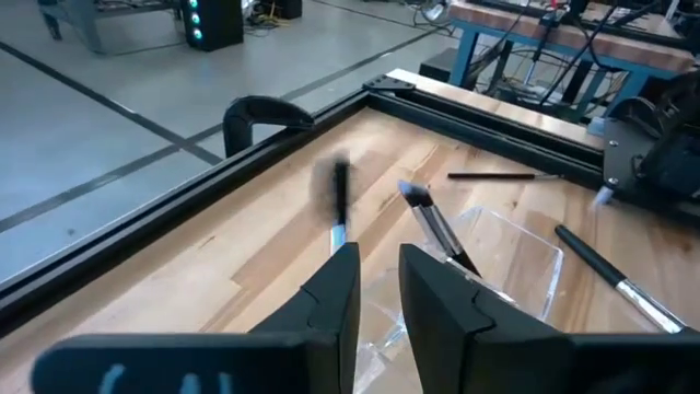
**Question:** Scanning the photo from its right edge to its left, does the centre come before or after the silver ferrule at pixel [657, 313]? Format: JSON
**Answer:** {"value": "after"}

**Question:** If this image were projected onto a thin screen and watched from in front of the screen, would the dark-handled brush at pixel [435, 228] appear to the left or right of the silver ferrule at pixel [657, 313]? Format: JSON
**Answer:** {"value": "left"}

